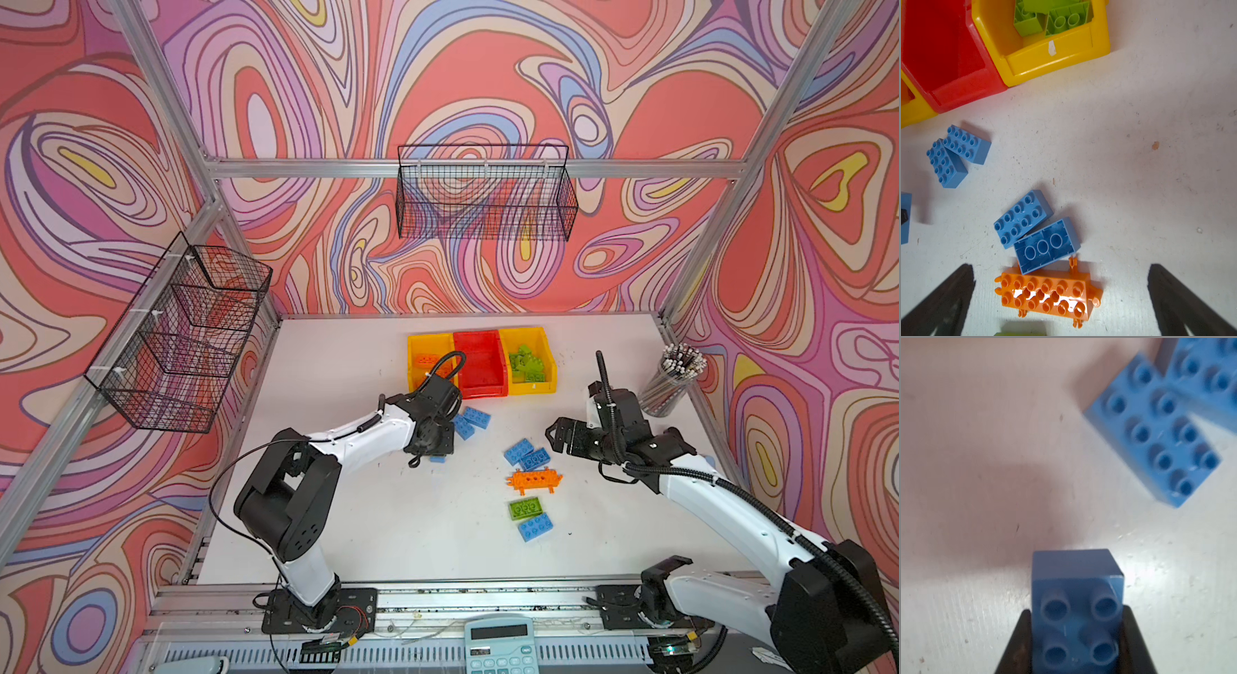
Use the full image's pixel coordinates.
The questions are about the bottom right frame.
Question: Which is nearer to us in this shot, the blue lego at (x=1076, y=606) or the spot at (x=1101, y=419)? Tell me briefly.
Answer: The nearer one is the blue lego at (x=1076, y=606).

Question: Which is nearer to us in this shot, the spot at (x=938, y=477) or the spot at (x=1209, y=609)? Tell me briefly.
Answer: The nearer one is the spot at (x=938, y=477).

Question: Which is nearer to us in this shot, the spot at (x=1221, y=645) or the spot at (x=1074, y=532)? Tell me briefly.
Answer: The nearer one is the spot at (x=1074, y=532).

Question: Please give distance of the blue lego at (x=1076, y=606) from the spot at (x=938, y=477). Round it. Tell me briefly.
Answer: The distance is about 0.09 metres.

